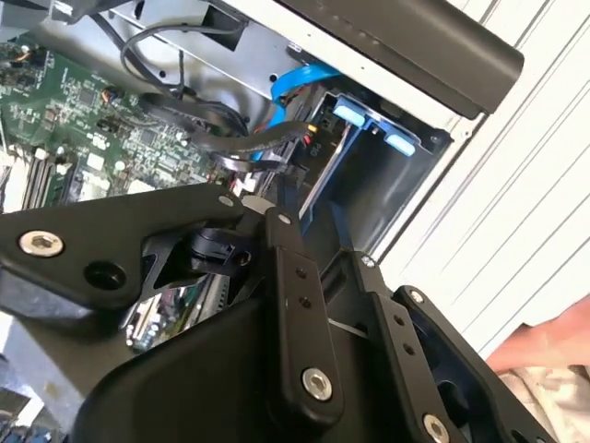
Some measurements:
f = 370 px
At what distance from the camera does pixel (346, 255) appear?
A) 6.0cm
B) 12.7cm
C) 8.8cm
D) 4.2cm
B
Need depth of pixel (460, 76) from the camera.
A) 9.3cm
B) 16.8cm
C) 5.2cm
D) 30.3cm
B
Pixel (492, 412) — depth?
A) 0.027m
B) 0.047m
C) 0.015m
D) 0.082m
D
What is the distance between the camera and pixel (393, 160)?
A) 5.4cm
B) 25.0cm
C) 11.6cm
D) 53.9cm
B
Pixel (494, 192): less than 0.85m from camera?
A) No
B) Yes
B
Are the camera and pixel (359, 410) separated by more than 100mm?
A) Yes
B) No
B
